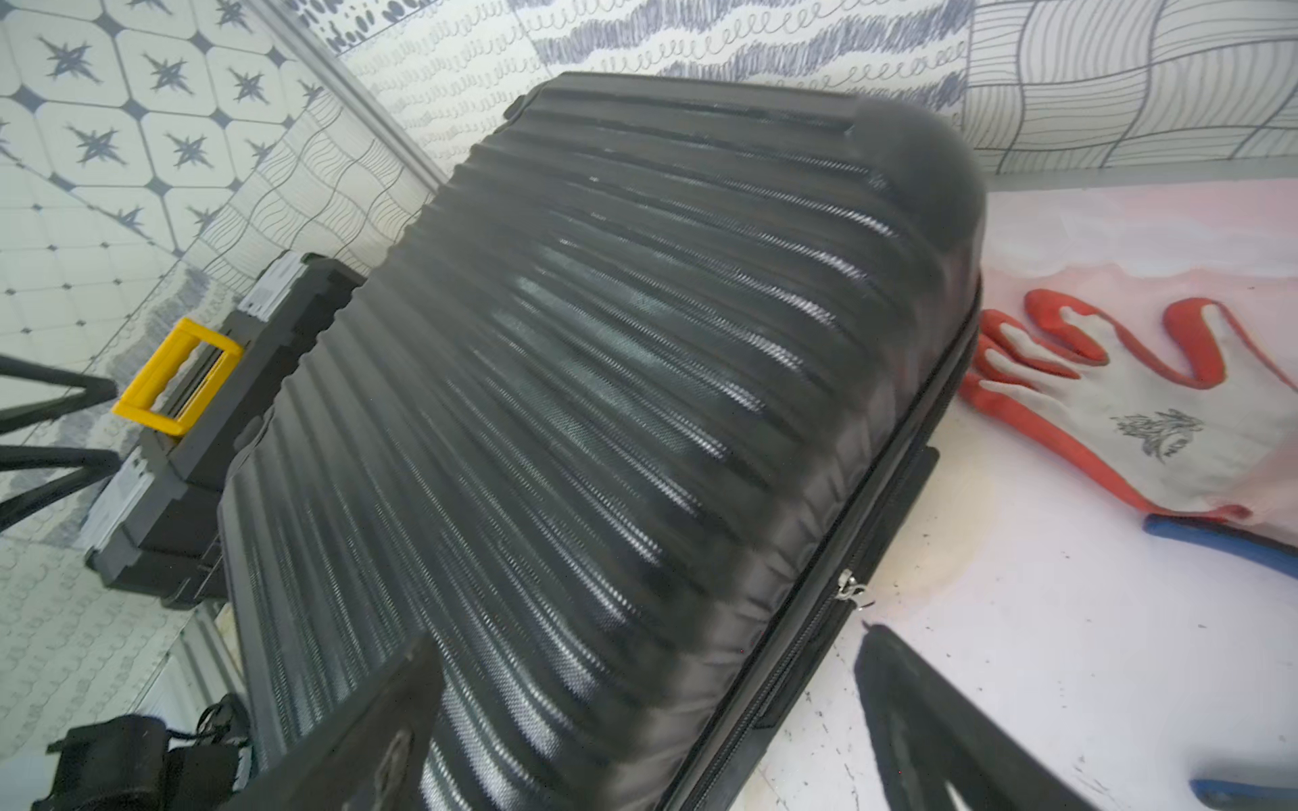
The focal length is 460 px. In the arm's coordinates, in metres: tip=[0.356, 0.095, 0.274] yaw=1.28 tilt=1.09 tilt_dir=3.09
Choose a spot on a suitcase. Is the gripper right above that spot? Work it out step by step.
Suitcase: pixel (588, 457)
Where the gripper would land: (781, 692)
Offset right in the picture ≈ -0.041 m
Offset up in the picture ≈ 0.067 m
Picture right, in the arm's axes = (cos(yaw), sin(yaw)) = (cos(1.28), sin(1.28)) = (0.287, 0.958)
Picture up, in the arm's axes = (-sin(yaw), cos(yaw)) = (-0.958, 0.287)
Move = offset right × picture right + offset up × picture up = -0.041 × (0.287, 0.958) + 0.067 × (-0.958, 0.287) = (-0.076, -0.020) m
Goal = tip + move = (0.356, 0.095) + (-0.076, -0.020) = (0.280, 0.075) m
Length of the move = √((-0.076)² + (-0.020)²) = 0.079 m
Lined up (within 0.02 m)? 0.079 ≥ 0.02, so no
